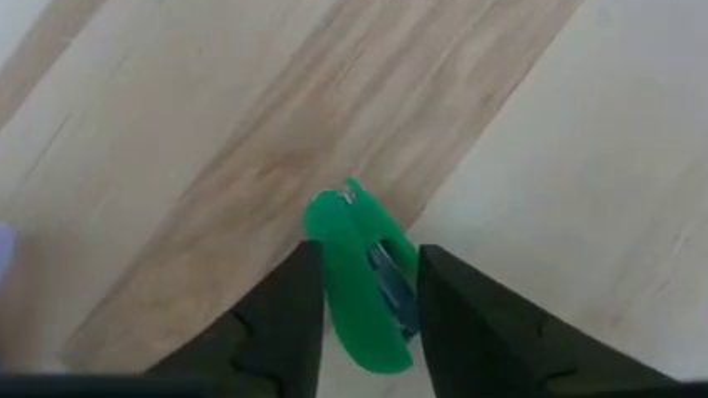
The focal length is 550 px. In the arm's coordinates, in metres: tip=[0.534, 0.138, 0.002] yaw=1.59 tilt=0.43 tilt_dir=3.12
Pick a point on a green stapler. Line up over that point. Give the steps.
Green stapler: at (357, 285)
Spot straight below the gripper: (372, 264)
Offset right in the image ~ -0.002 m
Offset up in the image ~ -0.004 m
Image right, in the arm's axes = (cos(yaw), sin(yaw)) = (cos(1.59), sin(1.59)) = (-0.019, 1.000)
Image up, in the arm's axes = (-sin(yaw), cos(yaw)) = (-1.000, -0.019)
Move = offset right * image right + offset up * image up = -0.002 * (-0.019, 1.000) + (-0.004) * (-1.000, -0.019) = (0.004, -0.002) m
Goal = tip + move = (0.534, 0.138) + (0.004, -0.002) = (0.538, 0.136) m
Length of the move = sqrt(0.004**2 + (-0.002)**2) = 0.004 m
Lined up before moving (within 0.02 m)? 0.004 < 0.02, so yes
